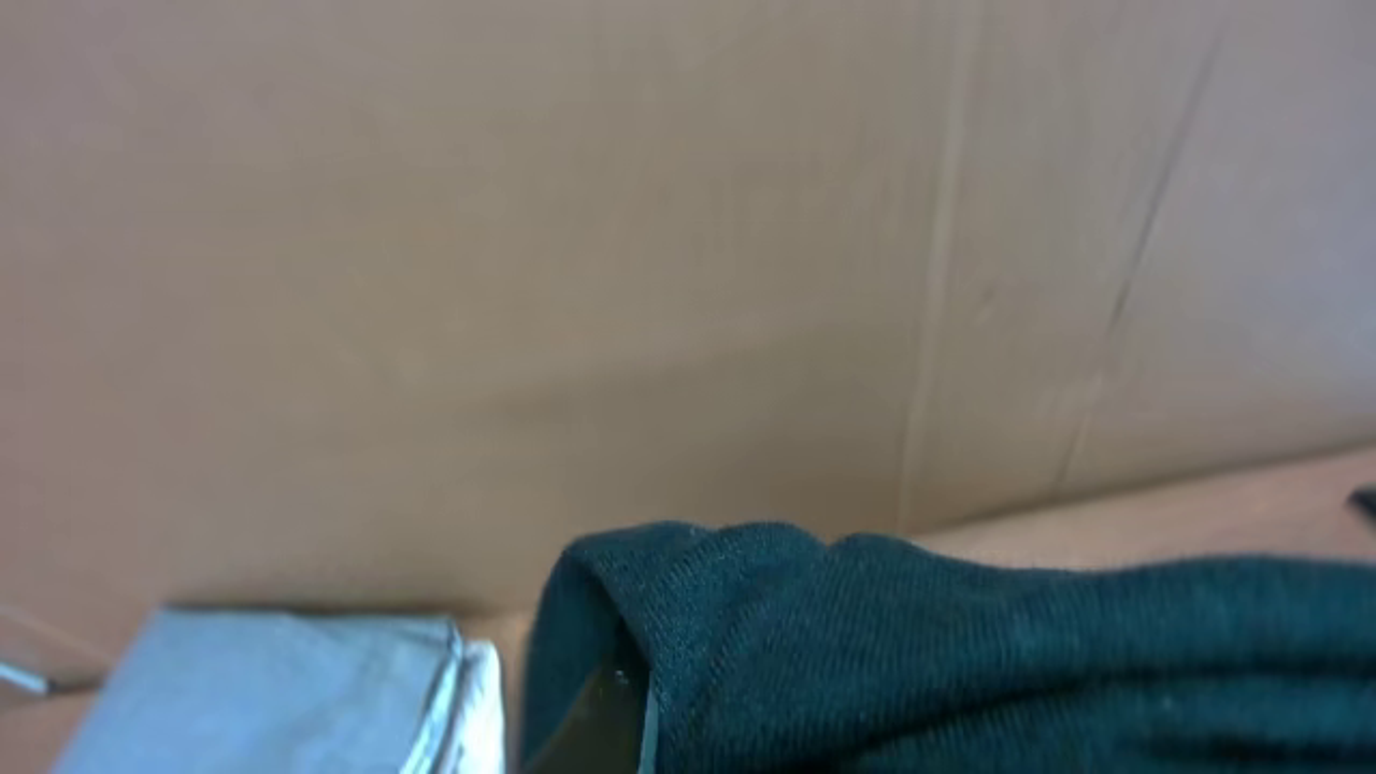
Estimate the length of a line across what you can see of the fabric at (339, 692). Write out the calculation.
True size ≈ 26.5 cm
Endpoints: (102, 692), (499, 692)
Size in pixels = 499 − 102 = 397 px
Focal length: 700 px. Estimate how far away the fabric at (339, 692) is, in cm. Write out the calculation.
Distance from the camera = focal length × true size ÷ size in pixels = 700 × 26.5 ÷ 397 = 46.7 cm
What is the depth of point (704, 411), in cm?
44.8
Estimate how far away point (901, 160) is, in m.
0.344
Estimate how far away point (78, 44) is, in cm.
25.7
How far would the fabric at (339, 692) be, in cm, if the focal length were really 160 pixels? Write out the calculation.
Distance from the camera = focal length × true size ÷ size in pixels = 160 × 26.5 ÷ 397 = 10.7 cm
